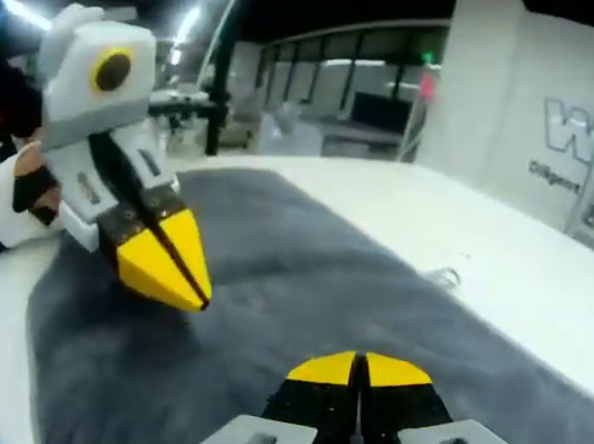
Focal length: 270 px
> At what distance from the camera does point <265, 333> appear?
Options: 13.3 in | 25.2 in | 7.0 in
7.0 in
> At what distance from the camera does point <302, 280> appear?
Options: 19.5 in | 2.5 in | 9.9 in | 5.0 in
9.9 in
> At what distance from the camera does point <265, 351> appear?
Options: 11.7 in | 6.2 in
6.2 in
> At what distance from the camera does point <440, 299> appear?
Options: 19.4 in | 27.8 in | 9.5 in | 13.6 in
9.5 in
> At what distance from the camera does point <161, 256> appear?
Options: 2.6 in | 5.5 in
5.5 in
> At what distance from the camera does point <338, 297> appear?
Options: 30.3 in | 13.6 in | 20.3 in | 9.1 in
9.1 in
